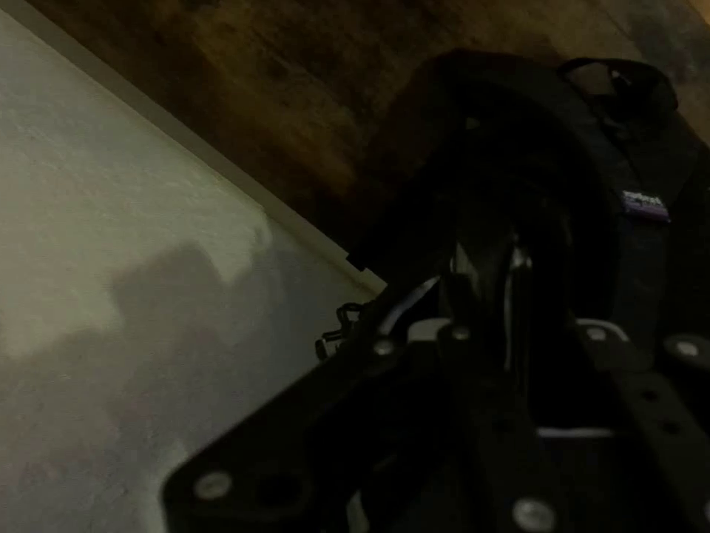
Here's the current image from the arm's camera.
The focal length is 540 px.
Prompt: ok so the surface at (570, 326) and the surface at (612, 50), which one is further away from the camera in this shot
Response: The surface at (612, 50).

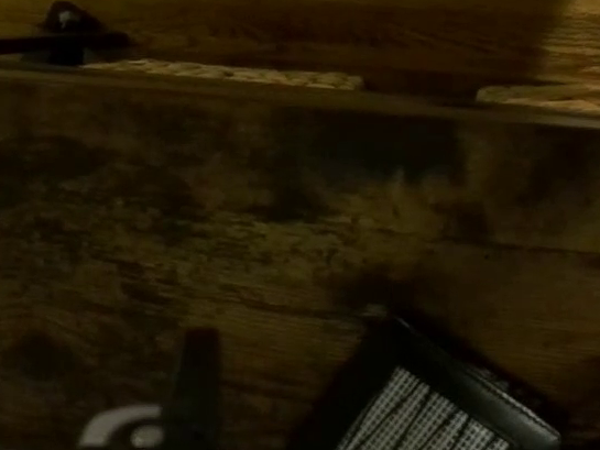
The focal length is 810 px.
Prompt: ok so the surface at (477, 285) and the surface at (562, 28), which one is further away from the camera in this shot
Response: The surface at (562, 28).

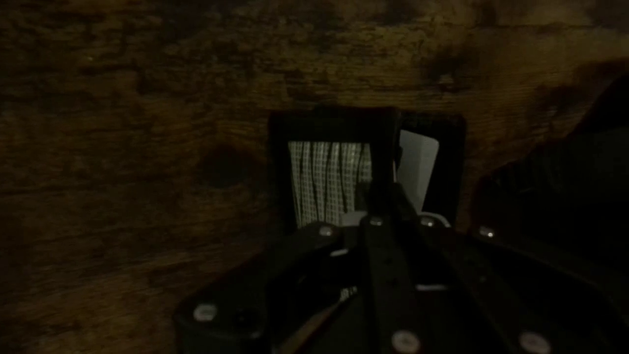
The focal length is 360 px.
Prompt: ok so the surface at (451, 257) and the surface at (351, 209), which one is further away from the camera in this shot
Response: The surface at (351, 209).

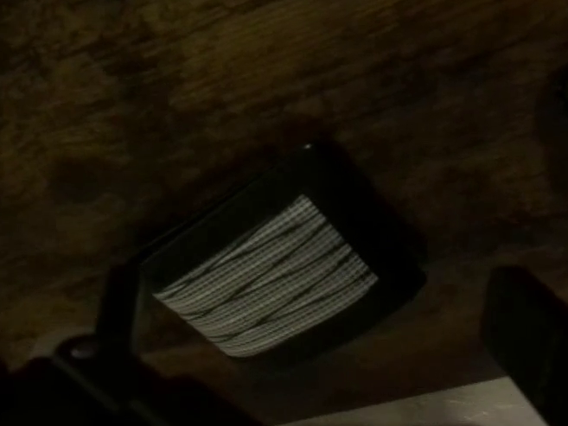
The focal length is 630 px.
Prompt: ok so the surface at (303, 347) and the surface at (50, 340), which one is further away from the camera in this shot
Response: The surface at (50, 340).

